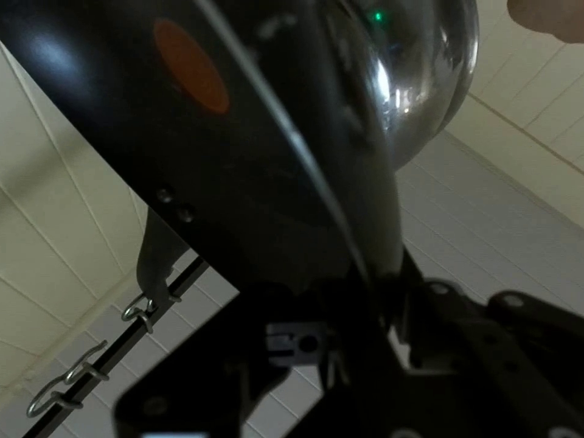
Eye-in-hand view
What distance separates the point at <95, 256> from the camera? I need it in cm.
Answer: 89.3 cm.
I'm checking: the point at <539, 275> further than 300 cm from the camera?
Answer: No.
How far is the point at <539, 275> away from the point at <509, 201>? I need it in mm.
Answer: 250 mm.
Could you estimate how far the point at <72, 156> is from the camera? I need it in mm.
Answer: 623 mm.
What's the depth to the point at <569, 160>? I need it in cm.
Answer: 132.2 cm.
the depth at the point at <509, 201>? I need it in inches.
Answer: 56.7 in.
